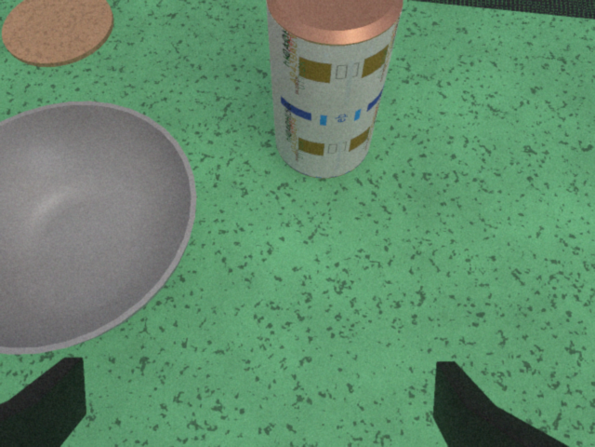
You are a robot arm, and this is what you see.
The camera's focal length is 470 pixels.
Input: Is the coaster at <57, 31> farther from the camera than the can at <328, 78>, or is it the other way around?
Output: the coaster
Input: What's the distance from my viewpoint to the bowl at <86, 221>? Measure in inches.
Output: ~11.7 inches
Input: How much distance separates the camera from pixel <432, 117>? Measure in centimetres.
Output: ~33.9 centimetres
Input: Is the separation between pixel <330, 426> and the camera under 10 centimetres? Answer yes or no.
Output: no
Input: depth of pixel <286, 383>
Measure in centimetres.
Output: ~25.8 centimetres
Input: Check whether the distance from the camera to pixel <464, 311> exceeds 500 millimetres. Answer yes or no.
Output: no
